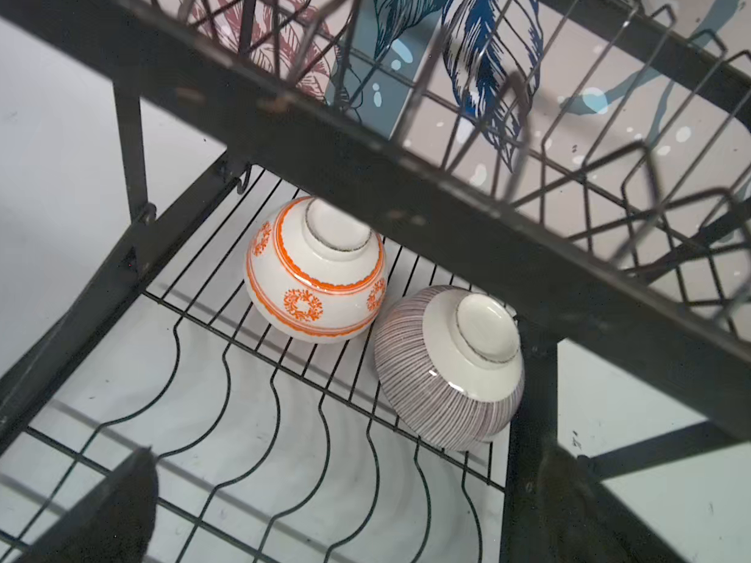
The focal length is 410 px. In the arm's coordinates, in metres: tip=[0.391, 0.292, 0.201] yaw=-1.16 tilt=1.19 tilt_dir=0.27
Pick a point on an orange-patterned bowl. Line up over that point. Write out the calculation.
Orange-patterned bowl: pixel (314, 277)
Where the gripper would land: (239, 544)
Gap right in the picture ≈ 0.019 m
Gap up in the picture ≈ 0.130 m
Picture right, in the arm's axes = (cos(yaw), sin(yaw)) = (cos(-1.16), sin(-1.16)) = (0.399, -0.917)
Picture up, in the arm's axes = (-sin(yaw), cos(yaw)) = (0.917, 0.399)
Move = gap right · picture right + gap up · picture up = 0.019 · (0.399, -0.917) + 0.130 · (0.917, 0.399) = (0.127, 0.034) m
New position = tip + move = (0.391, 0.292) + (0.127, 0.034) = (0.518, 0.326) m
Length of the move = √(0.127² + 0.034²) = 0.131 m
Lined up before moving (within 0.02 m)? 0.131 ≥ 0.02, so no
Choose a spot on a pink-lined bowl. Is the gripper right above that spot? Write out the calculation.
Pink-lined bowl: pixel (445, 379)
Where the gripper would land: (239, 544)
Gap right in the picture ≈ 0.108 m
Gap up in the picture ≈ 0.078 m
Picture right, in the arm's axes = (cos(yaw), sin(yaw)) = (cos(-1.16), sin(-1.16)) = (0.399, -0.917)
Picture up, in the arm's axes = (-sin(yaw), cos(yaw)) = (0.917, 0.399)
Move = gap right · picture right + gap up · picture up = 0.108 · (0.399, -0.917) + 0.078 · (0.917, 0.399) = (0.115, -0.068) m
New position = tip + move = (0.391, 0.292) + (0.115, -0.068) = (0.506, 0.224) m
Length of the move = √(0.115² + (-0.068)²) = 0.134 m
Lined up (within 0.02 m)? 0.134 ≥ 0.02, so no
